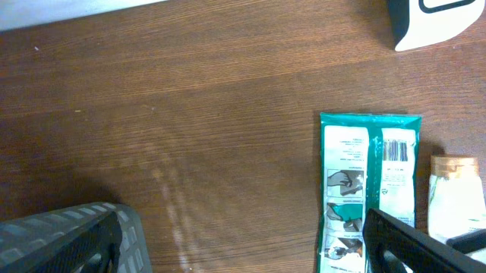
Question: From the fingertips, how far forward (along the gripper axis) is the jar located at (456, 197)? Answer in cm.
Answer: about 17.8 cm

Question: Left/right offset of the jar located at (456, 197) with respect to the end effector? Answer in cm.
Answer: right by 27.4 cm

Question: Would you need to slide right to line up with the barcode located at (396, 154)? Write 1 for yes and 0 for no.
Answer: 1

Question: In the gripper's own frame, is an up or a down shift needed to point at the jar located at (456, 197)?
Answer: down

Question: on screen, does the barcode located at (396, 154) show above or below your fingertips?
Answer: above

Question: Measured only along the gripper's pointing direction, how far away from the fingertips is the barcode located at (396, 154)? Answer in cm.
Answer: about 22.9 cm

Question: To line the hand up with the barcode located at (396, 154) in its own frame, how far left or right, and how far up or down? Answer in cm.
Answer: right by 21.4 cm; down by 10.1 cm

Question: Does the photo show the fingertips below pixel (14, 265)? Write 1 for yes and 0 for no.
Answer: 0

